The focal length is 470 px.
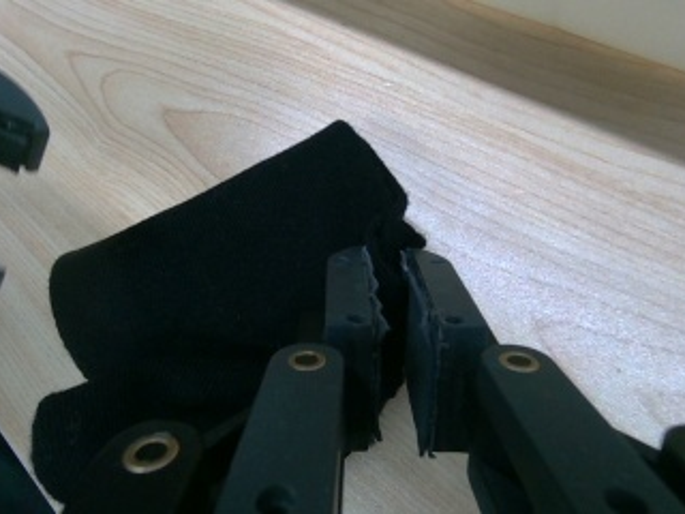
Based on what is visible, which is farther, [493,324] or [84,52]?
[84,52]

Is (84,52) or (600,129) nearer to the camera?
(600,129)

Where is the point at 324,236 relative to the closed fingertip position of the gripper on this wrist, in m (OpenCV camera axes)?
(-0.013, -0.011, -0.004)

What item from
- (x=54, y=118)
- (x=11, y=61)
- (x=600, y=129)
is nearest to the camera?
(x=600, y=129)

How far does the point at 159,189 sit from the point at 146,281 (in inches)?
2.43

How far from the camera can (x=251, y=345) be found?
0.10 m

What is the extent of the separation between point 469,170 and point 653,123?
4.9 centimetres

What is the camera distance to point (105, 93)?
19.7 cm

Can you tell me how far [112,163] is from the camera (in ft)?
0.60

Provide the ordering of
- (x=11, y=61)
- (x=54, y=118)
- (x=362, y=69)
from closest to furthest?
(x=362, y=69), (x=54, y=118), (x=11, y=61)

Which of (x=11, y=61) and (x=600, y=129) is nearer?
(x=600, y=129)

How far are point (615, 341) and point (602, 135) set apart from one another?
0.185 ft

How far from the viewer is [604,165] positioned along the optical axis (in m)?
0.12

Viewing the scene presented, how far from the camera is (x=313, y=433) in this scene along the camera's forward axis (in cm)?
4.8

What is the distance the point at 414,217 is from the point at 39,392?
0.14 metres

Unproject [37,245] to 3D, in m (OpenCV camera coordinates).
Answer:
(-0.122, -0.005, 0.184)

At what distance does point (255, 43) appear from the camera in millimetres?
177

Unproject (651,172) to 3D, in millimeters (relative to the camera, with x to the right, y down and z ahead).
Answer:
(81, -22, 121)

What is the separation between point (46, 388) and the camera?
163 millimetres

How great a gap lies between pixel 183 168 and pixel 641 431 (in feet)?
0.53

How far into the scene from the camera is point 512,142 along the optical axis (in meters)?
0.14

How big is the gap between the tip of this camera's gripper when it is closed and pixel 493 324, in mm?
35

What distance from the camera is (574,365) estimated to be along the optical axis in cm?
11.5

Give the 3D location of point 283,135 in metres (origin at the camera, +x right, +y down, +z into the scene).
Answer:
(-0.020, -0.042, 0.161)

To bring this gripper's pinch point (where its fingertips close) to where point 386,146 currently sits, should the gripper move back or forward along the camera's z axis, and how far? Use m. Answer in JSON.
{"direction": "forward", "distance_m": 0.035}

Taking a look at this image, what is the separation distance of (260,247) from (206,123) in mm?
85

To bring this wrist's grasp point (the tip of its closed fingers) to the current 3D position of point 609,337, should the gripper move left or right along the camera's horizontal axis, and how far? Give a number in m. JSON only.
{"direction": "right", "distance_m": 0.057}
